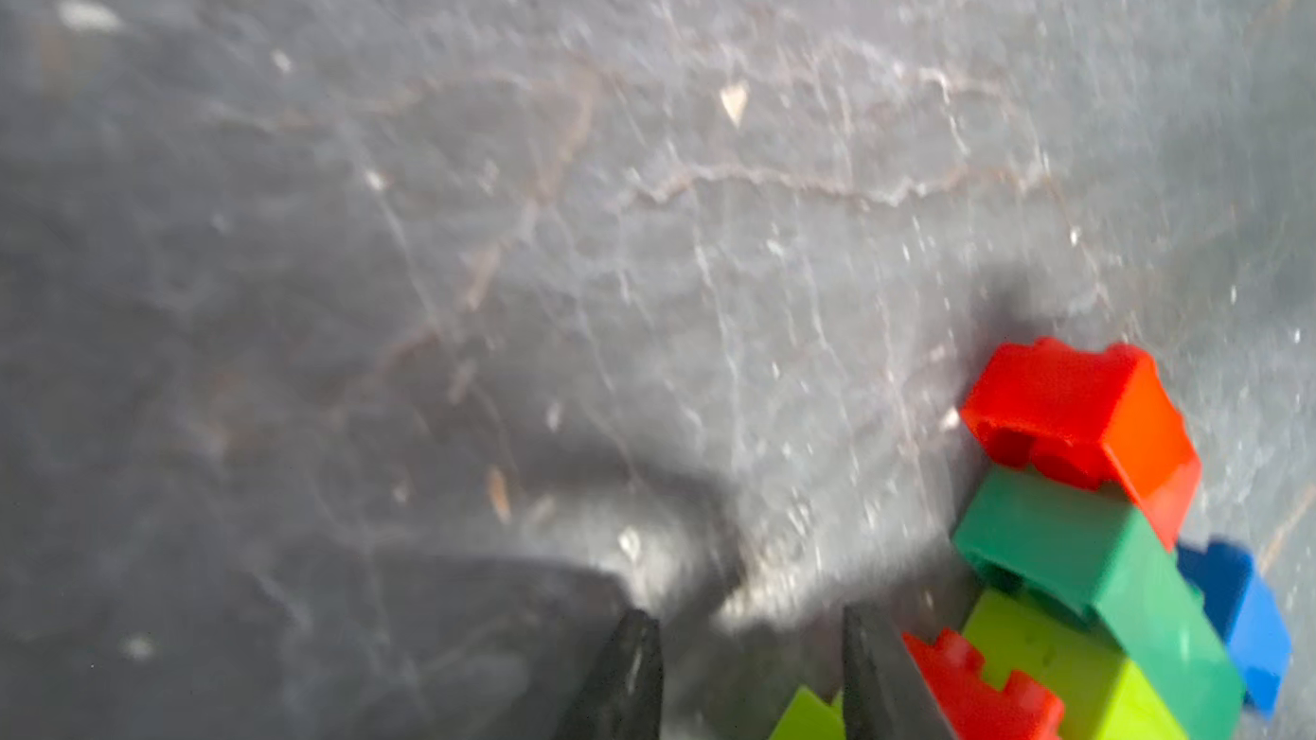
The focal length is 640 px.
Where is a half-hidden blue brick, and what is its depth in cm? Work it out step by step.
Pixel: (1221, 567)
Opposite edges: (1207, 547), (1280, 686)
Span in pixels = sqrt((1280 - 1207)^2 + (686 - 547)^2) = 157 px
Actual span ≈ 3.4 cm
Depth = focal length * actual span / span in pixels = 640 * 3.4 / 157 = 13.9 cm
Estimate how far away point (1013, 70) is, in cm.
14.3
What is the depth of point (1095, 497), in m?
0.119
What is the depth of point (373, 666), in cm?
7.9
